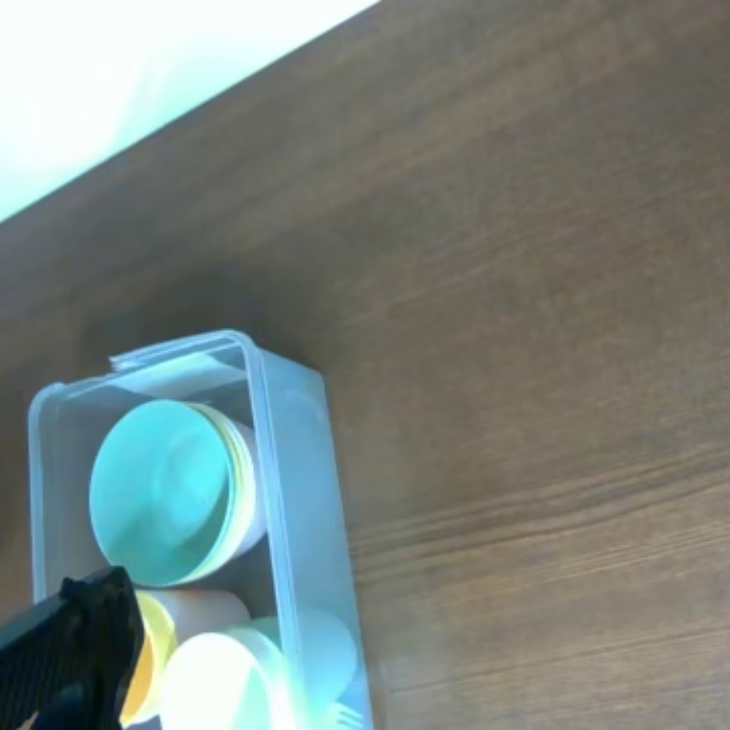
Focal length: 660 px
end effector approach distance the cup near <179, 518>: 0.310 meters
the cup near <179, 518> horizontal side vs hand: left
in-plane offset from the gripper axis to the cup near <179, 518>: left 0.201 meters, down 0.227 meters
